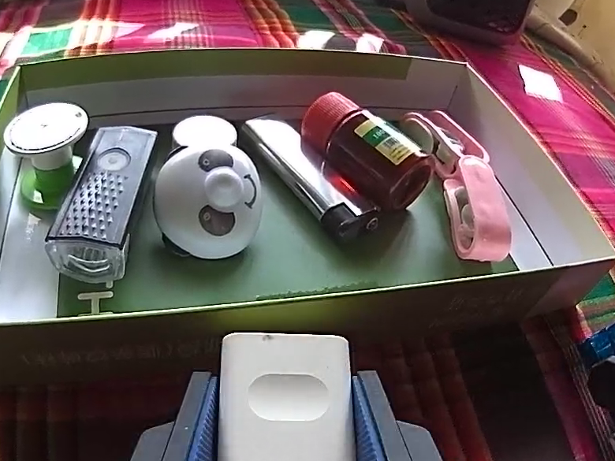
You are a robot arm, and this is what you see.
Before the grasp: does the red-capped brown bottle at <358, 143> fit within a 0.02 metres grip aperture?
Answer:
No
Which object lies further away from the lens, the red-capped brown bottle at <358, 143> or the box at <20, 324>?
Answer:
red-capped brown bottle
Next: overall length of the red-capped brown bottle at <358, 143>. Use m.
Answer:
0.062
